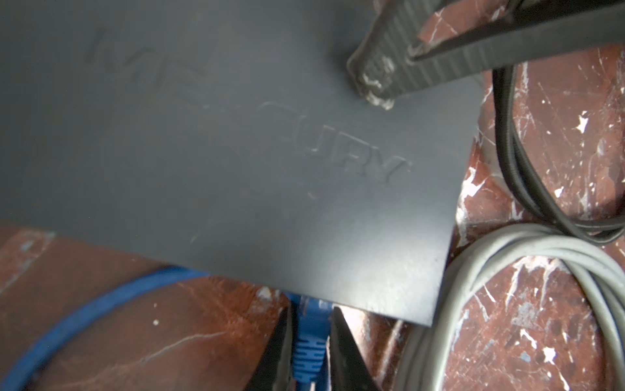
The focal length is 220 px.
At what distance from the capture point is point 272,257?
7.2 cm

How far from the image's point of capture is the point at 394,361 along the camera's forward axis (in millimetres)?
110

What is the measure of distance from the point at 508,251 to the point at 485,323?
45mm

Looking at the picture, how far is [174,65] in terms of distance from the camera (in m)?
0.068

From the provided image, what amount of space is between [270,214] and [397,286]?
2.14 inches

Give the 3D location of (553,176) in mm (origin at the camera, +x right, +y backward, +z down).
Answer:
(156, -141, -11)

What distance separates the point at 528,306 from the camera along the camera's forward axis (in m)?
0.133

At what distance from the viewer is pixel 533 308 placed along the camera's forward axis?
134mm

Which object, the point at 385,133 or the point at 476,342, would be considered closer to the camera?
the point at 385,133

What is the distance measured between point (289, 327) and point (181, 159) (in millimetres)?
66

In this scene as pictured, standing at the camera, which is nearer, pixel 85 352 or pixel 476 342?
pixel 85 352

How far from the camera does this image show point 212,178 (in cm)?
7.0

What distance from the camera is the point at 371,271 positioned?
0.081 m

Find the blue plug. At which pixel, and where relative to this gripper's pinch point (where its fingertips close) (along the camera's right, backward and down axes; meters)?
(309,341), offset (0.000, 0.012, 0.001)

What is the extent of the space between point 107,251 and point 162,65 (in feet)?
0.220

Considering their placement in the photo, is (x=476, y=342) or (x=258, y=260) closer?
(x=258, y=260)

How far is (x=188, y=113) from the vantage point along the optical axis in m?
0.069

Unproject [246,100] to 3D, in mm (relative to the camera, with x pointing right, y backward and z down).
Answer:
(-21, -73, -29)
